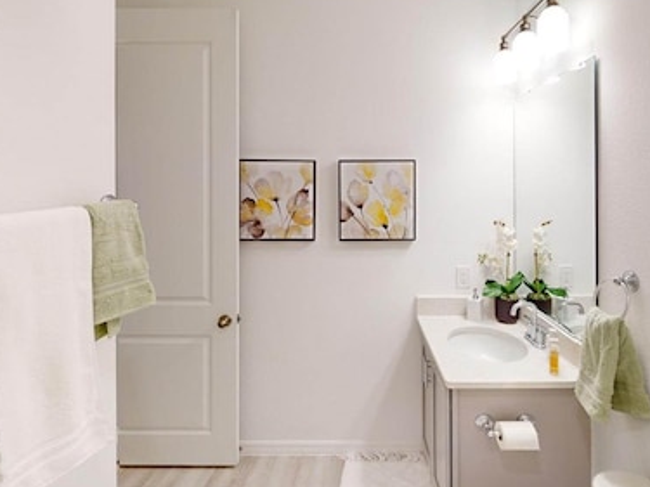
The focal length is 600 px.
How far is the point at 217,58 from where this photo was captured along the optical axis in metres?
3.20

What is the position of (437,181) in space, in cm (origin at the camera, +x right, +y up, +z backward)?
(63, 35, -331)

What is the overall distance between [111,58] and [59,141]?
1.33 feet

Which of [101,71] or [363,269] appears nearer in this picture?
[101,71]

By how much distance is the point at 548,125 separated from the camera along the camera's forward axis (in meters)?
2.64

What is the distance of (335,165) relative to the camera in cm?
334

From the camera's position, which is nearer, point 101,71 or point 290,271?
point 101,71

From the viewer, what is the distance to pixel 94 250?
136cm

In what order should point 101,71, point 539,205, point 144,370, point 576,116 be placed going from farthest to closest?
1. point 144,370
2. point 539,205
3. point 576,116
4. point 101,71

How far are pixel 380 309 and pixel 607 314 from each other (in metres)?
1.51

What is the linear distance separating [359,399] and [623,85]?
215 centimetres

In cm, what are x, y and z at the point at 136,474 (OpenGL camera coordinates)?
(-98, -121, -315)

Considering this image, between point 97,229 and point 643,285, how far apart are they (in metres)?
1.51

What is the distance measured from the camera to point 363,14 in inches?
131

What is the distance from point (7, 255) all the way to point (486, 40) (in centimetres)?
289

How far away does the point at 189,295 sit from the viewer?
322 centimetres

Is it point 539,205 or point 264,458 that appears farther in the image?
point 264,458

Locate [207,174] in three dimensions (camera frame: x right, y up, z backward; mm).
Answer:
(-620, 367, -3227)

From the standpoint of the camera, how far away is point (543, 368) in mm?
2224

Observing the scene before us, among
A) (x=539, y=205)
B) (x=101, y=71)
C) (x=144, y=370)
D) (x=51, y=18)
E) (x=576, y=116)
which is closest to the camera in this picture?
(x=51, y=18)

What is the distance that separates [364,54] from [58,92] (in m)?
2.23

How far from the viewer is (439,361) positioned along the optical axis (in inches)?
91.4

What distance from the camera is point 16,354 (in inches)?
41.8
